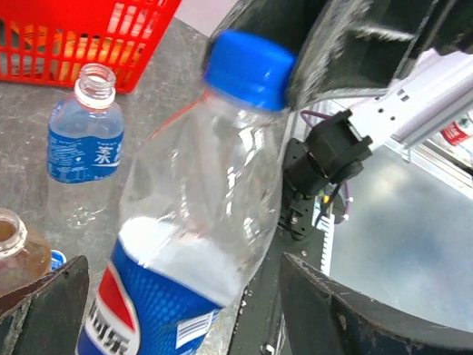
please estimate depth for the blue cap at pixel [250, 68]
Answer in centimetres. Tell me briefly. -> Looking through the camera, the blue cap at pixel [250, 68] is about 10.9 centimetres away.
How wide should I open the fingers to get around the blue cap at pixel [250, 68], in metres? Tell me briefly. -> The width of the blue cap at pixel [250, 68] is 0.027 metres.
